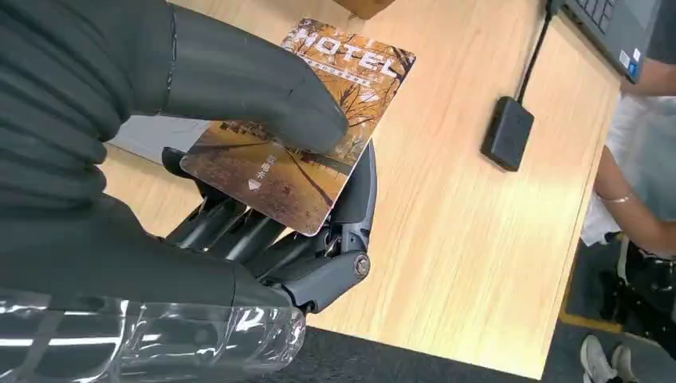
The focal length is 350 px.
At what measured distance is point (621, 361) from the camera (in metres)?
1.638

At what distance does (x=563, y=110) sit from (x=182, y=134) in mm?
443

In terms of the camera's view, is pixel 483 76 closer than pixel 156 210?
No

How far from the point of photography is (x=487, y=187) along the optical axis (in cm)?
37.3

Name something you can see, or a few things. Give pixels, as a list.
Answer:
- card [307,177]

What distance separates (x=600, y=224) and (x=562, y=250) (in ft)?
1.355

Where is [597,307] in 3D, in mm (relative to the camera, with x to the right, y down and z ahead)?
(1218, 534, 1607)

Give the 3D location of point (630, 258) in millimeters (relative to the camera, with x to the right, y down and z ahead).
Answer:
(1398, 307, 1636)

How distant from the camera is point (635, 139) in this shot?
0.713 metres

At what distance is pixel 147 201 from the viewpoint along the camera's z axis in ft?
0.703

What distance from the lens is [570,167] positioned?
44.7cm

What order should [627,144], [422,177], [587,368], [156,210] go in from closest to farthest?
[156,210] < [422,177] < [627,144] < [587,368]

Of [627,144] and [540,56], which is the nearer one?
[540,56]

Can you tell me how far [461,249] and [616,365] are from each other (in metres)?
1.917

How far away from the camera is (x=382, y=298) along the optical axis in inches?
12.51

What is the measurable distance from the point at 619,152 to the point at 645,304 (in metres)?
1.128

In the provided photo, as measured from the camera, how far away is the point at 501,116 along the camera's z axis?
364 millimetres

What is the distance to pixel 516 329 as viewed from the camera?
1.354ft
